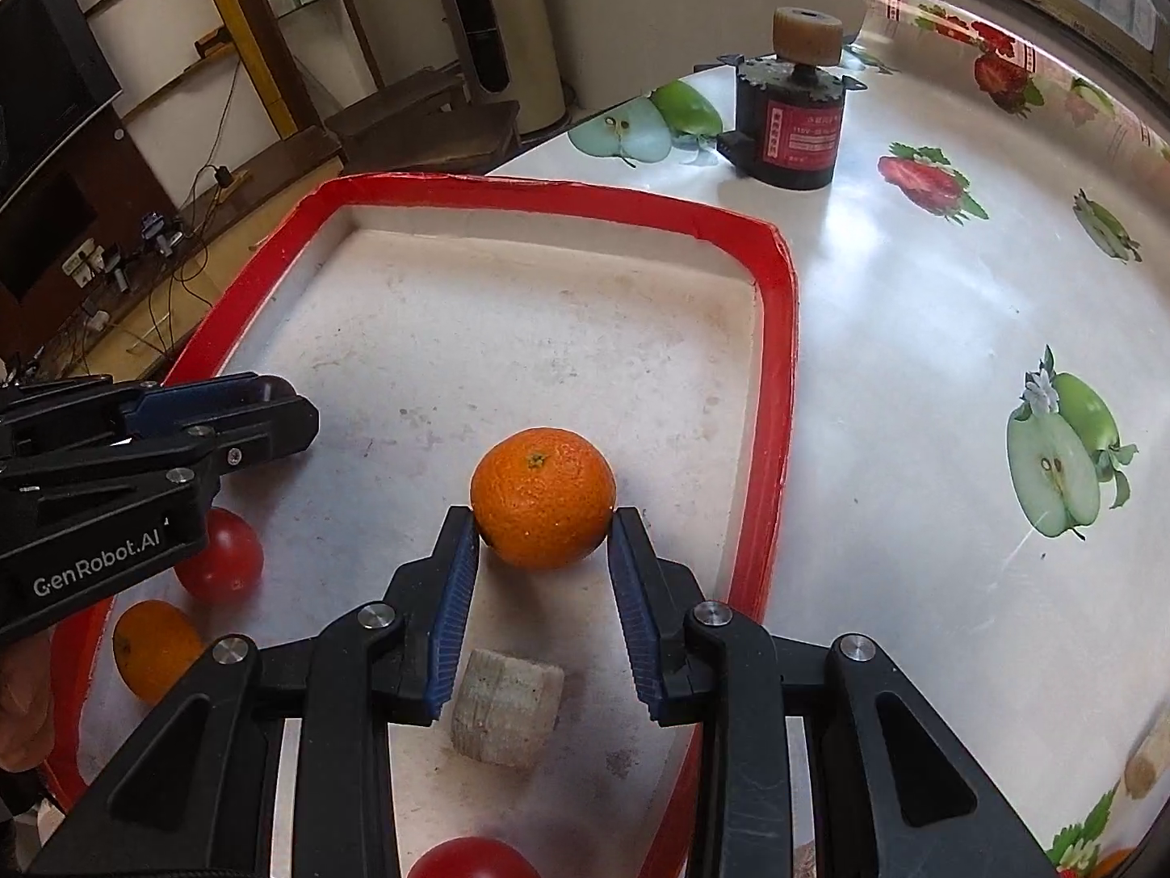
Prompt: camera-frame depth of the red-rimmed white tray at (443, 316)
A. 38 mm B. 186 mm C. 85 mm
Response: B

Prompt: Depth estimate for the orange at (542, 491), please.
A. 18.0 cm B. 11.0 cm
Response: B

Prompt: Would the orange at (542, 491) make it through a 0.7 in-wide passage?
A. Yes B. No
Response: B

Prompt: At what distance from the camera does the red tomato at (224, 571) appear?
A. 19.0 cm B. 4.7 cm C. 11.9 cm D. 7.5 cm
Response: C

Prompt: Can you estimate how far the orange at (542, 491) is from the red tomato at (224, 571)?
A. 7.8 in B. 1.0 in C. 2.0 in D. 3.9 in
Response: D

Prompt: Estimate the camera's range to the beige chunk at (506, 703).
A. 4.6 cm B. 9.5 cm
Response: B

